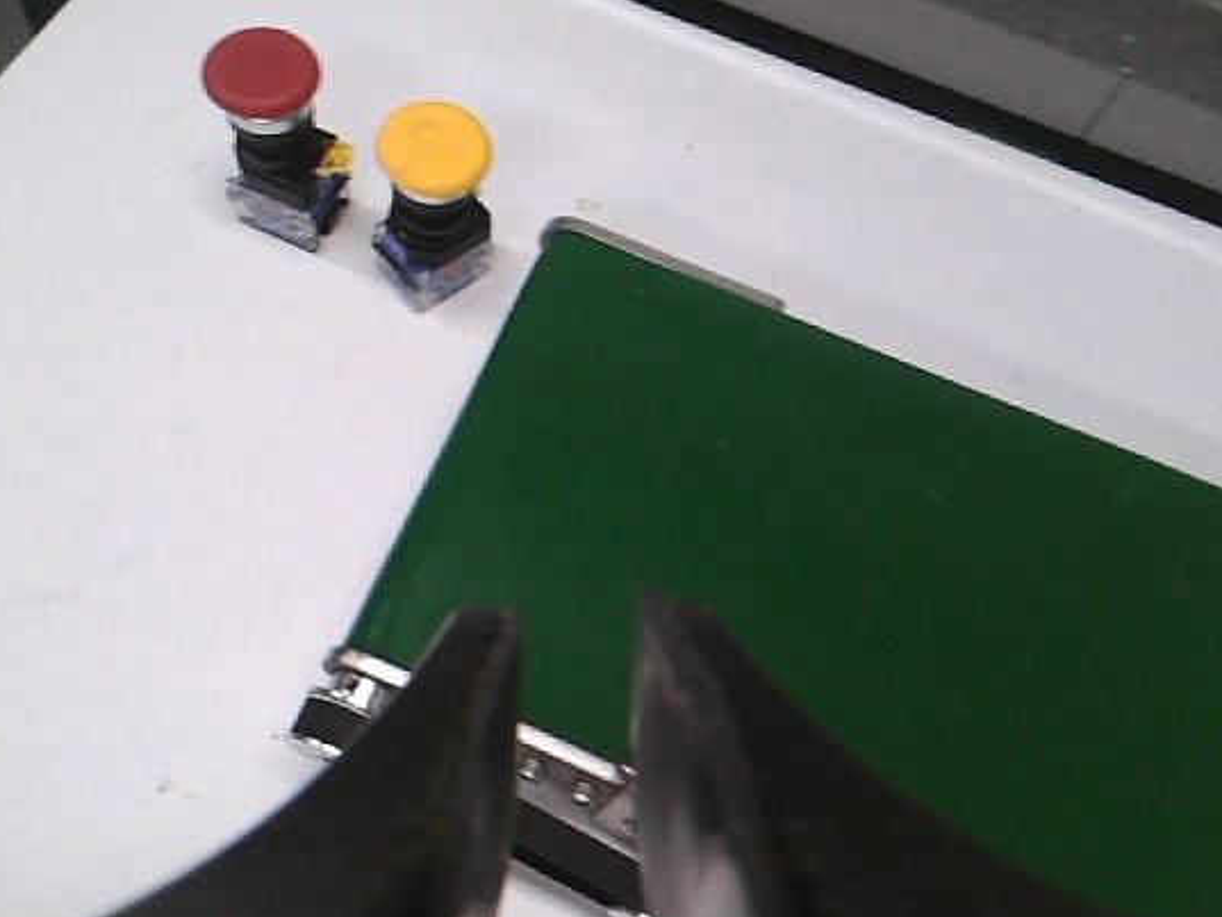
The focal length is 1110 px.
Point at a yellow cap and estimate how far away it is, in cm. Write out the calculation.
Position in the image: (431, 146)
Edge pixels: (376, 151), (490, 151)
Apparent span = 490 - 376 = 114 px
Physical span ~ 3.7 cm
Distance = focal length * physical span / apparent span = 1110 * 3.7 / 114 = 36.0 cm
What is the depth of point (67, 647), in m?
0.351
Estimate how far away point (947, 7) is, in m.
0.457
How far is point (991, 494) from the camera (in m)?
0.334
